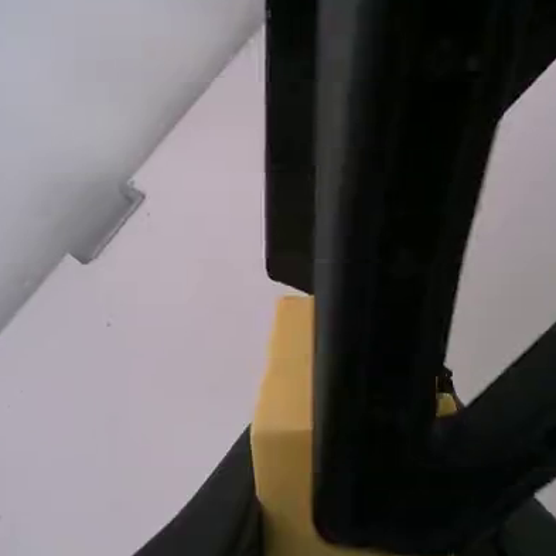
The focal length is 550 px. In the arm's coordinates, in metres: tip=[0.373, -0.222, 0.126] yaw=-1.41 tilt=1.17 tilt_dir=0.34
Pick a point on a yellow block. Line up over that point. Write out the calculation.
Yellow block: pixel (282, 437)
Where the gripper would land: (360, 423)
Gap right in the picture ~ 0.006 m (as if seen from straight overhead; perspective puts the point's pixel left of the landing spot)
Gap up in the picture ~ -0.013 m
Picture right, in the arm's axes = (cos(yaw), sin(yaw)) = (cos(-1.41), sin(-1.41)) = (0.160, -0.987)
Picture up, in the arm's axes = (-sin(yaw), cos(yaw)) = (0.987, 0.160)
Move = gap right * picture right + gap up * picture up = 0.006 * (0.160, -0.987) + (-0.013) * (0.987, 0.160) = (-0.012, -0.008) m
Goal = tip + move = (0.373, -0.222) + (-0.012, -0.008) = (0.361, -0.230) m
Distance to move = sqrt((-0.012)**2 + (-0.008)**2) = 0.014 m
Already lined up (within 0.02 m)? 0.014 < 0.02, so yes
